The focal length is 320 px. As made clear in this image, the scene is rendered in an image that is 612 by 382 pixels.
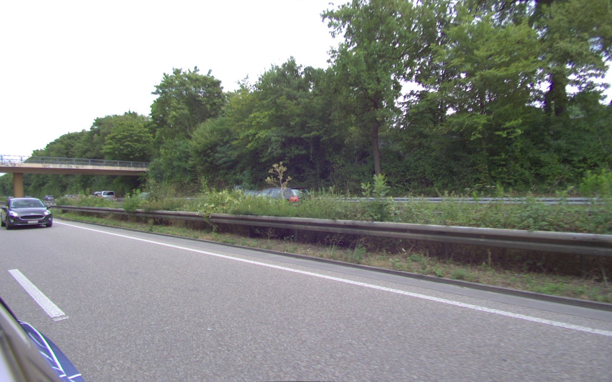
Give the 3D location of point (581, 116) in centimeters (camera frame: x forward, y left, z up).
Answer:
(2186, -1926, 489)

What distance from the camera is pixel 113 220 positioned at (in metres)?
17.6

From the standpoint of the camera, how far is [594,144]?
17643 millimetres

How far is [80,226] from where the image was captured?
1610cm

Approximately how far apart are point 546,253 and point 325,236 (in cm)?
454

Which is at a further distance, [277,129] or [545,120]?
[277,129]

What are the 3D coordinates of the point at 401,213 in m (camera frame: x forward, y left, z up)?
(8.04, -2.53, -0.57)

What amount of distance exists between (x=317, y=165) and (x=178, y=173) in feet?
86.7

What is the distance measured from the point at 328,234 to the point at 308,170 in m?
22.9

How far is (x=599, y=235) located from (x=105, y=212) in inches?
798

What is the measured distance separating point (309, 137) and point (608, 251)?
26.1 metres

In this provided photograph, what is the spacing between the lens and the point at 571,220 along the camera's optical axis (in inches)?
185

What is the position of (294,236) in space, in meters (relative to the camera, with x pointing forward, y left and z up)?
(8.67, 0.18, -1.23)

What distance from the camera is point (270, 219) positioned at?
896cm

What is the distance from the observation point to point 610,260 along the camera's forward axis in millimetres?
4950

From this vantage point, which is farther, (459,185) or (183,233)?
(459,185)

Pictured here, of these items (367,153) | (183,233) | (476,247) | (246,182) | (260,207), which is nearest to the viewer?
(476,247)

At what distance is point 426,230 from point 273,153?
2761 cm

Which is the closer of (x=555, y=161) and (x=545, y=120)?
(x=555, y=161)

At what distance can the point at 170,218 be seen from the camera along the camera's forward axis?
13319mm

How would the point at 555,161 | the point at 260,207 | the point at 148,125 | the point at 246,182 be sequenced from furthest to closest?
the point at 148,125 > the point at 246,182 > the point at 555,161 > the point at 260,207

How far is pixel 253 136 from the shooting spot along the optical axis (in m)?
30.5

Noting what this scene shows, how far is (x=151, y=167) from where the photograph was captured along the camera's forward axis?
55042 millimetres
